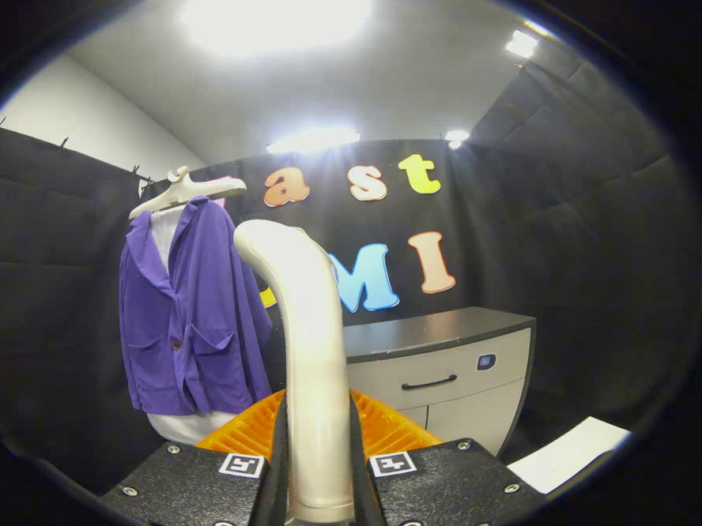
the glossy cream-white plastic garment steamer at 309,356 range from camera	11.6 centimeters
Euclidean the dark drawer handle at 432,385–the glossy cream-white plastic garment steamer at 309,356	42.0 centimeters
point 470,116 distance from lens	254.7 centimeters
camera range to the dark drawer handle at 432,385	43.0 centimeters
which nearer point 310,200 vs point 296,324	point 296,324
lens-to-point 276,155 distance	127.1 centimeters
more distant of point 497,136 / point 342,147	point 342,147
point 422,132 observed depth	304.3 centimeters
